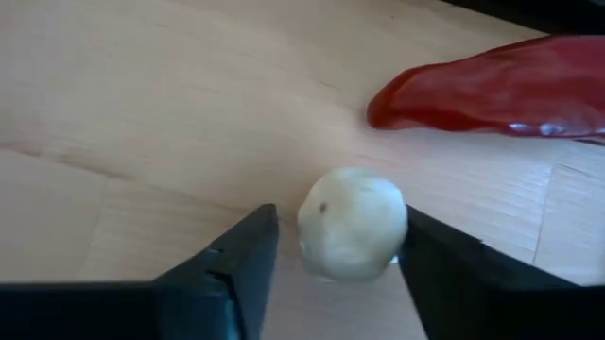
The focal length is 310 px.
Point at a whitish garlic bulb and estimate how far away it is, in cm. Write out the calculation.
Pixel: (352, 225)
Opposite edges: (352, 167), (352, 280)
Apparent span = 280 - 167 = 113 px
Real span: about 3.3 cm
Distance from the camera = focal length * real span / apparent span = 310 * 3.3 / 113 = 9.1 cm
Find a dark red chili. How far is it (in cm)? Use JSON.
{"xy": [492, 90], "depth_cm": 9.7}
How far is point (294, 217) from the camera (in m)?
0.11
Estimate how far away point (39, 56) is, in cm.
10.6
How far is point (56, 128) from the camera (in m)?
0.10
